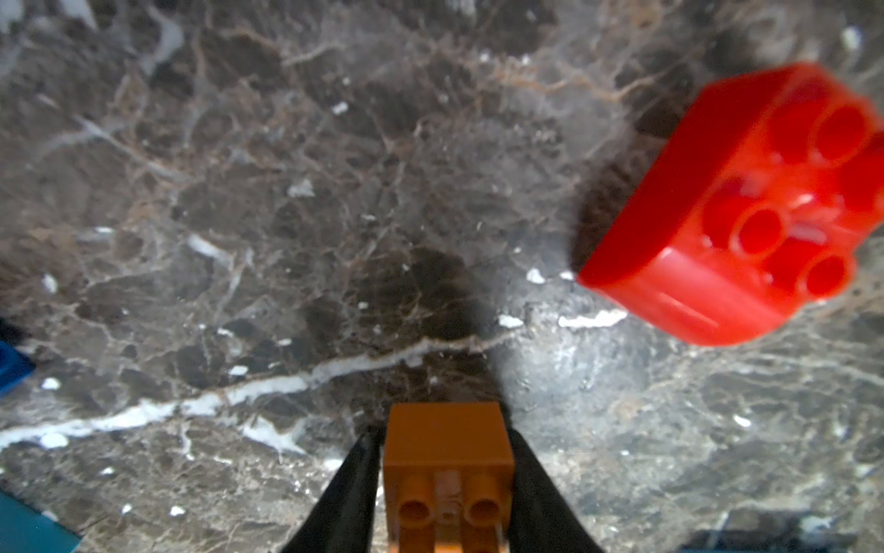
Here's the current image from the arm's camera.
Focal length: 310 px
If the image were spun a whole turn in its own plane, would the red brick seen at (x=736, y=211) lie to the right or left of the orange brick seen at (x=447, y=445)?
[A] right
[B] left
[A] right
With the least rotation, the arm should get the red brick seen at (x=736, y=211) off the edge of the image. Should the camera yaw right or left?
[A] right
[B] left
[B] left
Suppose you tipped the photo onto its side so its top edge faced right. Which of the orange brick seen at (x=447, y=445) or the red brick seen at (x=736, y=211) would sit nearer the left edge?
[A] the orange brick
[B] the red brick
[A] the orange brick
